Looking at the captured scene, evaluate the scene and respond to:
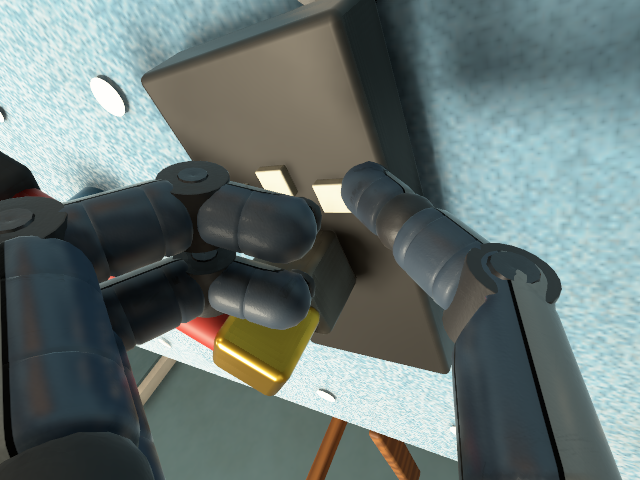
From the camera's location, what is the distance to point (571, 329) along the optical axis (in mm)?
213

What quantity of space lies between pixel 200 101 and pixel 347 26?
7.7cm

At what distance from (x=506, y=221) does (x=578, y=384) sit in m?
0.13

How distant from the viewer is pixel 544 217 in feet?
0.56

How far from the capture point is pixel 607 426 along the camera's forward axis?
264 mm

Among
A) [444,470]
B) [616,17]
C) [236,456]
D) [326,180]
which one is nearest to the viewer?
[616,17]

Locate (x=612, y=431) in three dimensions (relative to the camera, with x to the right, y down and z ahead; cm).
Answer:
(20.5, 13.4, 26.5)

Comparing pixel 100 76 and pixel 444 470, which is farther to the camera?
pixel 444 470

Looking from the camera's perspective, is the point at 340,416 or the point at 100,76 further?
the point at 340,416

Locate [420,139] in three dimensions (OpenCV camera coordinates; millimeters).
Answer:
(45, -45, 171)

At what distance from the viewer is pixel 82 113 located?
276 mm

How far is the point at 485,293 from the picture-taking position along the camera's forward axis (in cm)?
7.9

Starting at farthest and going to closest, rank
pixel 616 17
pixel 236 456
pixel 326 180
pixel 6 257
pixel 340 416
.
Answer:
pixel 236 456
pixel 340 416
pixel 326 180
pixel 616 17
pixel 6 257

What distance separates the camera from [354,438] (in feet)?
5.60

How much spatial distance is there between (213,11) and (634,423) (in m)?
0.35

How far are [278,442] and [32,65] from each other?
1.91 meters

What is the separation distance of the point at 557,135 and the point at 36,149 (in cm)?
41.3

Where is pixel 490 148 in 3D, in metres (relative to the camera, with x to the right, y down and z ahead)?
(0.072, -0.038, 0.159)

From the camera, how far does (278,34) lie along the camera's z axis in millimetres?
130

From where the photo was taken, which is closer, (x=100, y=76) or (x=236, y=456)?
(x=100, y=76)

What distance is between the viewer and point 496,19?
12.7 cm

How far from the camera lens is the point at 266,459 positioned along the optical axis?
1.78 metres

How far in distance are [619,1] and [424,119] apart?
2.75 inches
